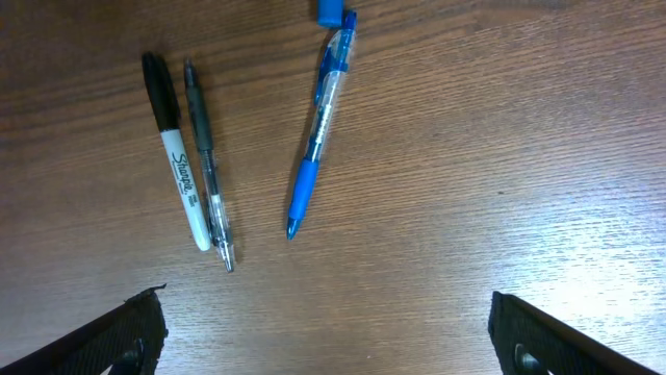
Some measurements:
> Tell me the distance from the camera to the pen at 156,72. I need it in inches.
8.5 in
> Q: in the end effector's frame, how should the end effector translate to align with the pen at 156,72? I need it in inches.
4.4 in to the left, 1.9 in up
